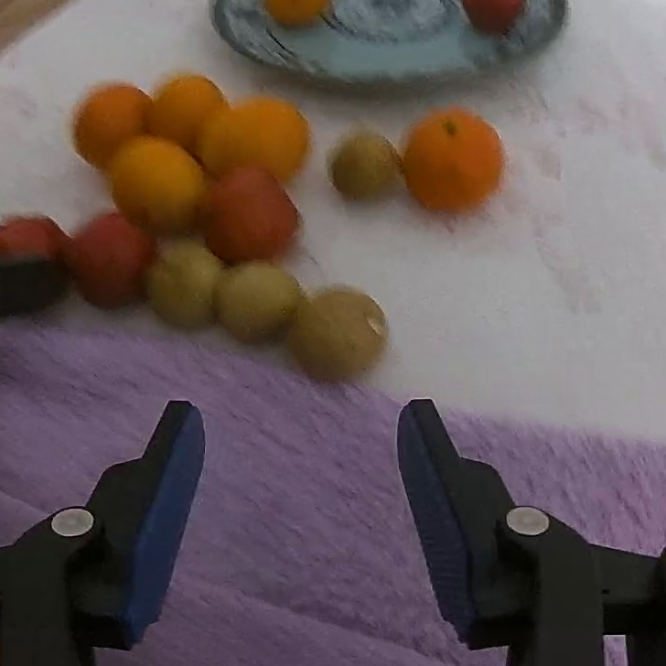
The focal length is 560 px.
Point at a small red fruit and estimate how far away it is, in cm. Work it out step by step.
Pixel: (111, 256)
Endpoints: (94, 305), (124, 217)
Apparent span = √((124 - 94)² + (305 - 217)²) = 93 px
Real span ≈ 3.0 cm
Depth = focal length · real span / apparent span = 560 · 3.0 / 93 = 18.1 cm
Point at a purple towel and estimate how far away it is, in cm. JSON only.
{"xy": [304, 657], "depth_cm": 10.9}
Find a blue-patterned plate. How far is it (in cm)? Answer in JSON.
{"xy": [395, 25], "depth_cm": 25.2}
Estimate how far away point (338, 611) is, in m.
0.12
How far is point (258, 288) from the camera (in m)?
0.16
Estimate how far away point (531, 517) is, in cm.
7.6
